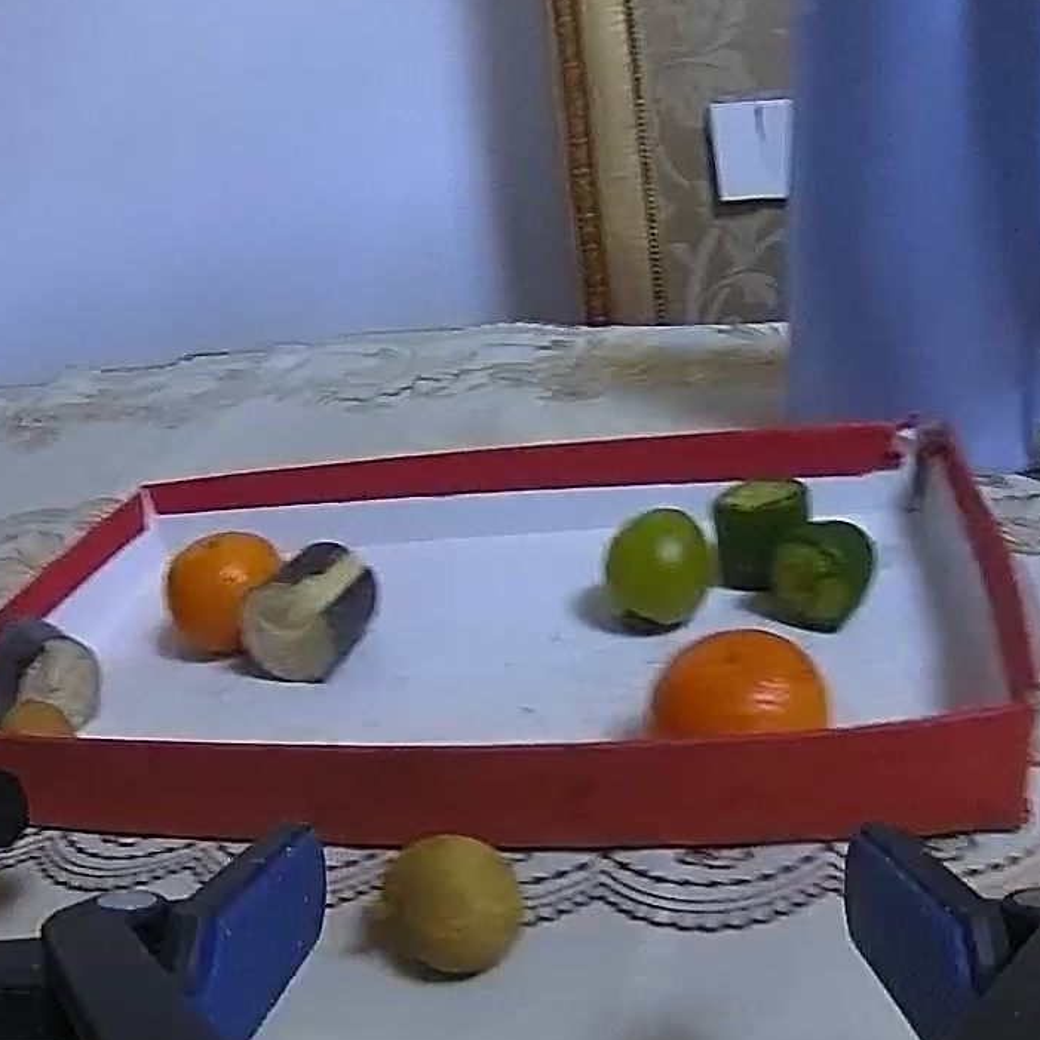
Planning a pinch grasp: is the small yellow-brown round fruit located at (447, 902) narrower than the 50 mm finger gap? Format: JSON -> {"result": true}
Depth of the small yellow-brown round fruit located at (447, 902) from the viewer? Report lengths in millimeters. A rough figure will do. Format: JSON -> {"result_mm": 216}
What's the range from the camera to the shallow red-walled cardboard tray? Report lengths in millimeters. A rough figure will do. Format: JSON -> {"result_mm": 235}
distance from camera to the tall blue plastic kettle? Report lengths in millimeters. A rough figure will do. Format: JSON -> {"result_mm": 411}
